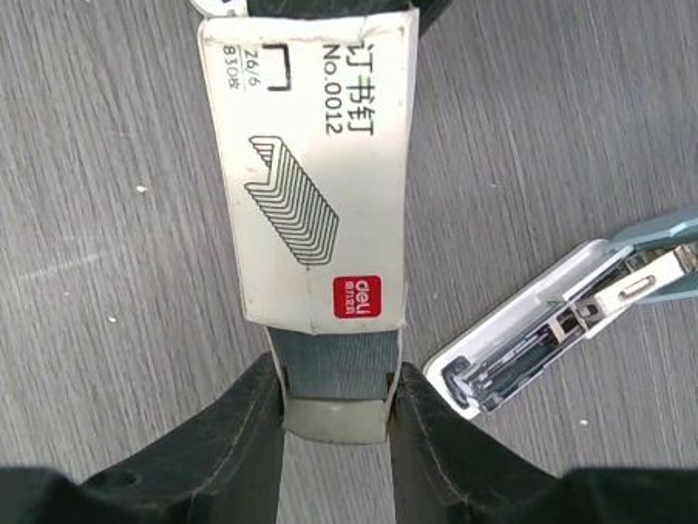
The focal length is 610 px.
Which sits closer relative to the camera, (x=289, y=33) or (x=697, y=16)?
(x=289, y=33)

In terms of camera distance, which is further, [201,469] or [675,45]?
[675,45]

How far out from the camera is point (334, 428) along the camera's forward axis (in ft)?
0.42

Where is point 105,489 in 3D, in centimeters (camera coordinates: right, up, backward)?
(-2.8, -2.6, -6.8)

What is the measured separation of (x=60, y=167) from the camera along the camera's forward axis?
0.22 m

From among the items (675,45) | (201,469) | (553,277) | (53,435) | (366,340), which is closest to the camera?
(201,469)

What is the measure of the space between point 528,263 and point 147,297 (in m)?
0.16

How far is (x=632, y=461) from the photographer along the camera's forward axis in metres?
0.27

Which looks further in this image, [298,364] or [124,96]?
[124,96]

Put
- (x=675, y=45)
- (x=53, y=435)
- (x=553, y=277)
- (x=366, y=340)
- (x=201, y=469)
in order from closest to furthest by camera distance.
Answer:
1. (x=201, y=469)
2. (x=366, y=340)
3. (x=53, y=435)
4. (x=553, y=277)
5. (x=675, y=45)

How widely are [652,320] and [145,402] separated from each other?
22.4 centimetres

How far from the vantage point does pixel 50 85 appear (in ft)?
0.72

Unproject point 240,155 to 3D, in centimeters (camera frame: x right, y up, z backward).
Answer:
(-1.7, 1.7, -9.6)

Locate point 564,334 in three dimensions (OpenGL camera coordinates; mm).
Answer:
(85, -29, -236)

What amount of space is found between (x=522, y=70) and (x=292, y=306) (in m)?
0.20

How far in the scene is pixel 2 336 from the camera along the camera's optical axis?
212mm

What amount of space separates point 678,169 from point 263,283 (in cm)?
24.8

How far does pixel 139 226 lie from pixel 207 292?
0.04 meters

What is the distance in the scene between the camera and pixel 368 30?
0.287 feet

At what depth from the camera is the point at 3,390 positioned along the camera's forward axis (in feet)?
0.69

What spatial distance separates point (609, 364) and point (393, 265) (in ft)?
0.67

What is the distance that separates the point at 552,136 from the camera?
10.52 inches

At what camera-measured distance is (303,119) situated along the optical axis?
93 millimetres
